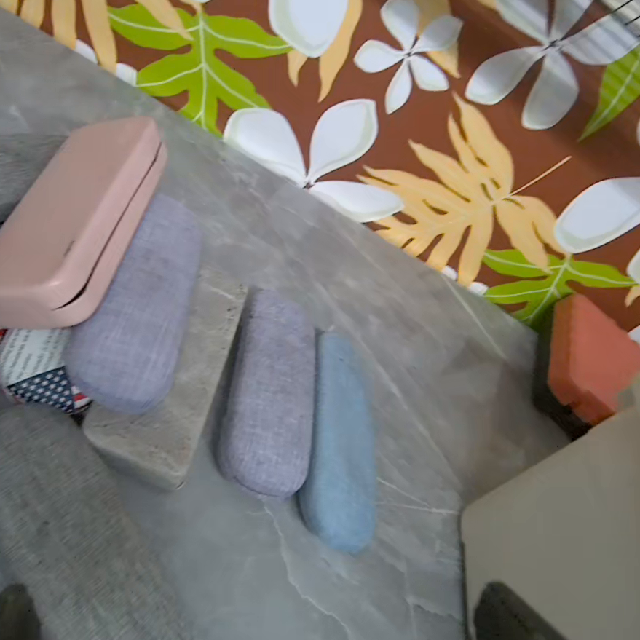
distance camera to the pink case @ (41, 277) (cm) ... 24.9
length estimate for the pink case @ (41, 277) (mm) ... 158
